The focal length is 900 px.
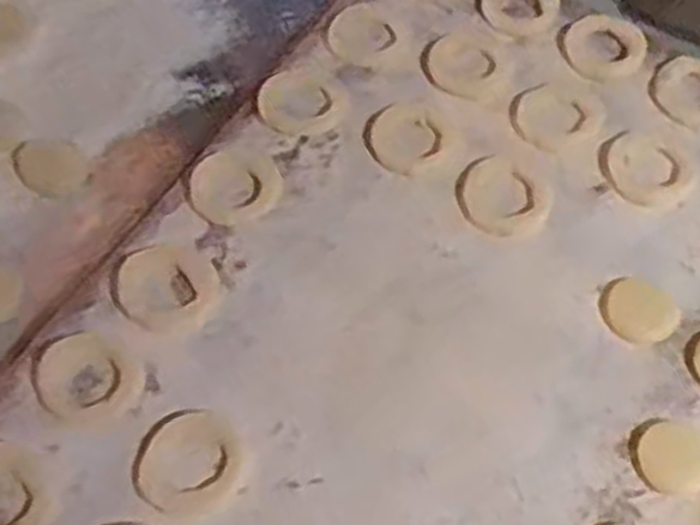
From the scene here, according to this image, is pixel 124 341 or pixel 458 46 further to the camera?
pixel 458 46

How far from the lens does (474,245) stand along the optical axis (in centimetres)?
61.9

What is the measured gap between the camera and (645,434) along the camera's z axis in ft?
1.828

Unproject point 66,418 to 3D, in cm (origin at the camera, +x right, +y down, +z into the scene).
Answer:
(-17.0, 9.4, 55.3)

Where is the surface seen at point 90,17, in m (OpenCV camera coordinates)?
(-0.204, -0.193, 0.724)

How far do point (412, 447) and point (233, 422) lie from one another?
111 mm

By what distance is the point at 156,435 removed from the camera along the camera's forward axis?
1.797 feet

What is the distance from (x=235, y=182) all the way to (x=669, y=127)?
0.328 metres

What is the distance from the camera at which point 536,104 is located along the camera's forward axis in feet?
2.230

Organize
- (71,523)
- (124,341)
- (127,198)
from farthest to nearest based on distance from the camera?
(127,198) > (124,341) > (71,523)

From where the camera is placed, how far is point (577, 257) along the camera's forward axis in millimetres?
617

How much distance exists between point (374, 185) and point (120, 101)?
0.694 ft

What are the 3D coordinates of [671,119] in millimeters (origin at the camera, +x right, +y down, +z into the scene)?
(245, -109, 677)

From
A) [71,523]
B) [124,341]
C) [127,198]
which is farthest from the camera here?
[127,198]

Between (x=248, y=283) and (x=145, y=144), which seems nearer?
(x=248, y=283)

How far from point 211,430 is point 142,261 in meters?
0.128

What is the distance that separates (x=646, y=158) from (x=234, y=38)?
33.8cm

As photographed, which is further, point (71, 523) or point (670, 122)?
point (670, 122)

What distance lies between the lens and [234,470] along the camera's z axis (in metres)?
0.539

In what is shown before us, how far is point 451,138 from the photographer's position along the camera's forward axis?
2.172 feet

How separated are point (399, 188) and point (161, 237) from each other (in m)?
0.168

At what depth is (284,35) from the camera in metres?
0.730

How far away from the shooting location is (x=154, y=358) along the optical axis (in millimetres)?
573
